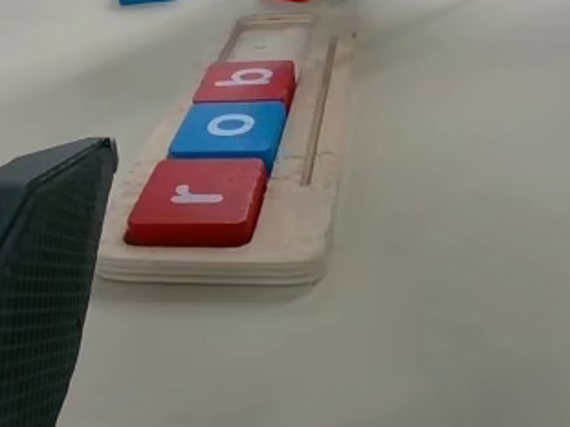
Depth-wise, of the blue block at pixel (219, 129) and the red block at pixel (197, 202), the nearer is the red block.
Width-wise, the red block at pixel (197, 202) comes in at 3.2 cm.
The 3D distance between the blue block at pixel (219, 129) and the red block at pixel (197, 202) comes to 3.7 cm.
